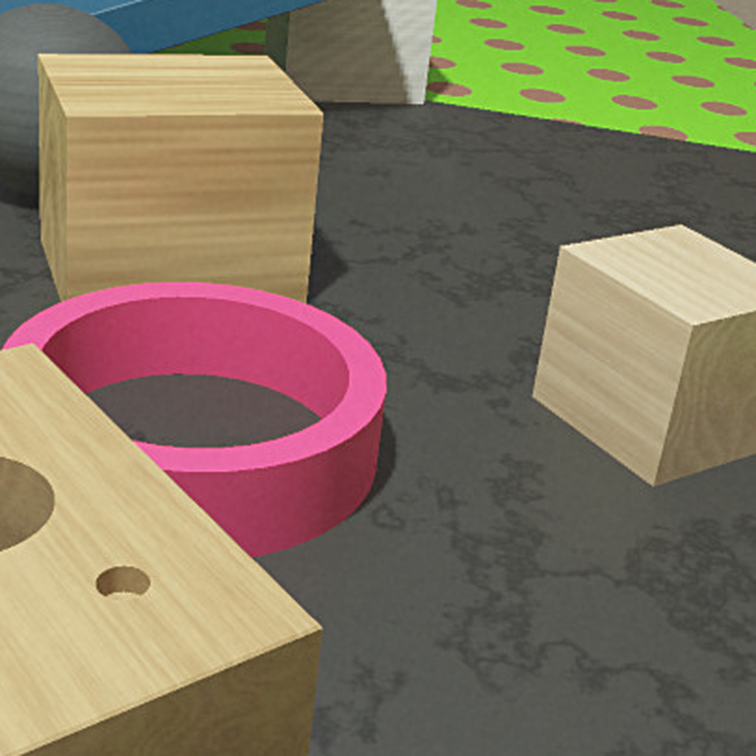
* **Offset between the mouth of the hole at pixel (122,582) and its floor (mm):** 5
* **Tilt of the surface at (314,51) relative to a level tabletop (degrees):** 90
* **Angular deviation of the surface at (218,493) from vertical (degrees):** 0
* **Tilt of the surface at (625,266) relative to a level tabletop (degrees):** 0
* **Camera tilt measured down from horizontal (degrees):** 29
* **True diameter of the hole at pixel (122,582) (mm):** 8
